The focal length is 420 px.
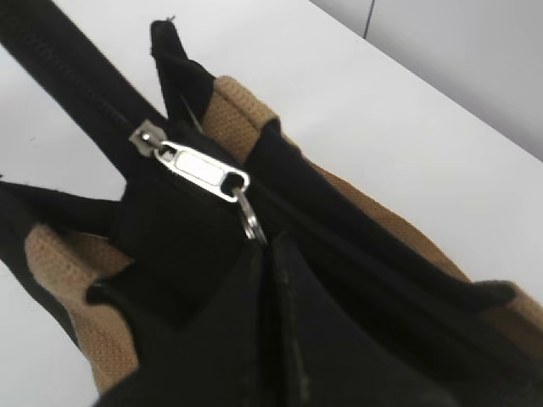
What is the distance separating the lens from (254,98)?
0.179 m

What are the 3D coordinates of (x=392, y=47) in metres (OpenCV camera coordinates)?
(0.133, -0.158, 0.469)

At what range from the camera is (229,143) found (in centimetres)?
18.1

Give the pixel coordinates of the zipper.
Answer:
(77, 76)

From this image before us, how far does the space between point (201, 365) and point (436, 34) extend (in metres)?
0.432

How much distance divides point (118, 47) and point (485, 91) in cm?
38.1

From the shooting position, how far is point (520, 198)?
13.79 inches

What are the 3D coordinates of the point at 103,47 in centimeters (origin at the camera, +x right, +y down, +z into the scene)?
(-18.4, -15.3, 45.4)

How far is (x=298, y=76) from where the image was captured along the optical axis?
16.77 inches

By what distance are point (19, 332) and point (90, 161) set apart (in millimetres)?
152

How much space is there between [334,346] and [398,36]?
0.448 meters

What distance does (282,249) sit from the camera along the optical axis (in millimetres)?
110

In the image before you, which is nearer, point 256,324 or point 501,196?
point 256,324

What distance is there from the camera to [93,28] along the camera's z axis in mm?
467

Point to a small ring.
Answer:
[250, 222]

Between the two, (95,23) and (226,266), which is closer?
(226,266)

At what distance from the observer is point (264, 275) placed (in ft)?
0.326

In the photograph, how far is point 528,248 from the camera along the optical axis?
326 mm

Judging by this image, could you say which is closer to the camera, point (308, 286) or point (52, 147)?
point (308, 286)
